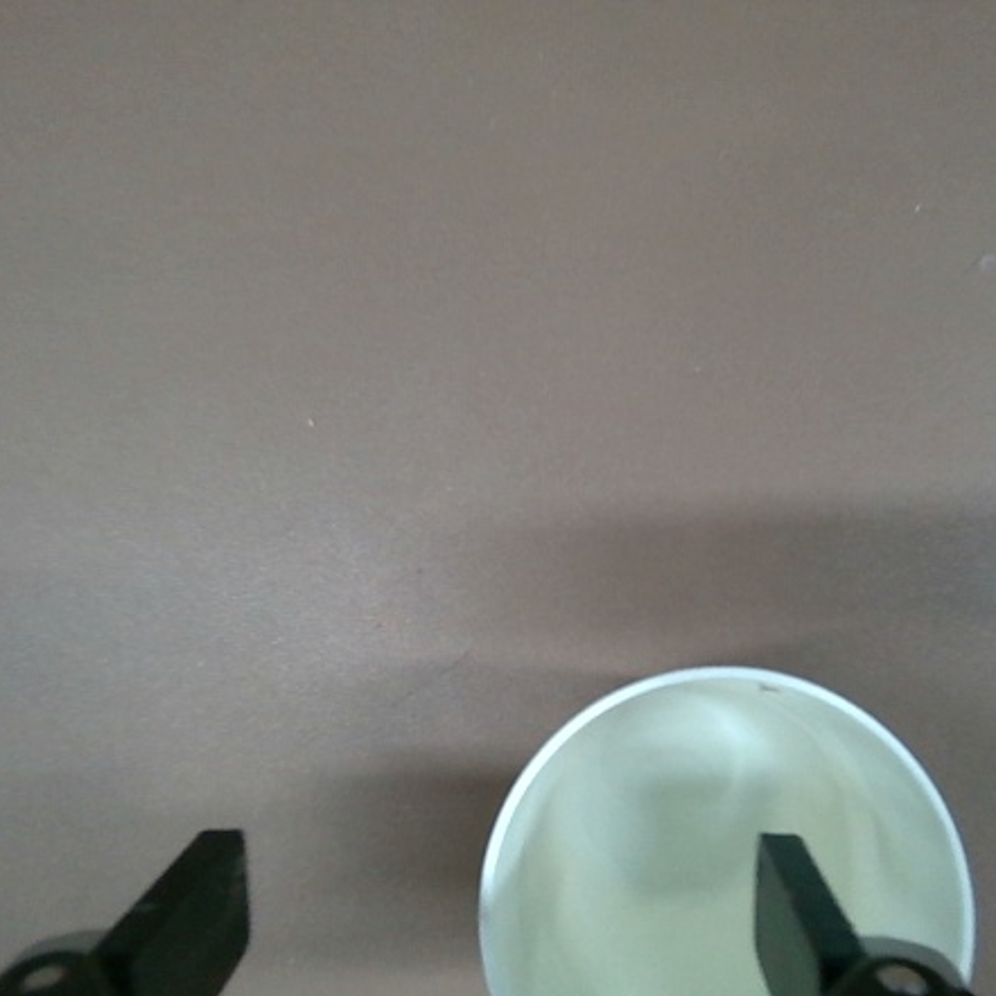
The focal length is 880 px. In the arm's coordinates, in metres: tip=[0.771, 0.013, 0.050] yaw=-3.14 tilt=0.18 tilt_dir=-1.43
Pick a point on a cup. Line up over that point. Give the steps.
Cup: pixel (617, 893)
Where the gripper would land: (501, 881)
Offset right in the image ~ 0.023 m
Offset up in the image ~ -0.017 m
Image right, in the arm's axes = (cos(yaw), sin(yaw)) = (cos(-3.14), sin(-3.14)) = (-1.000, -0.002)
Image up, in the arm's axes = (-sin(yaw), cos(yaw)) = (0.002, -1.000)
Move = offset right * image right + offset up * image up = 0.023 * (-1.000, -0.002) + (-0.017) * (0.002, -1.000) = (-0.023, 0.017) m
Target = tip + move = (0.771, 0.013) + (-0.023, 0.017) = (0.748, 0.030) m
Length of the move = sqrt((-0.023)**2 + 0.017**2) = 0.029 m
Already lined up (within 0.02 m)? 0.029 >= 0.02, so no
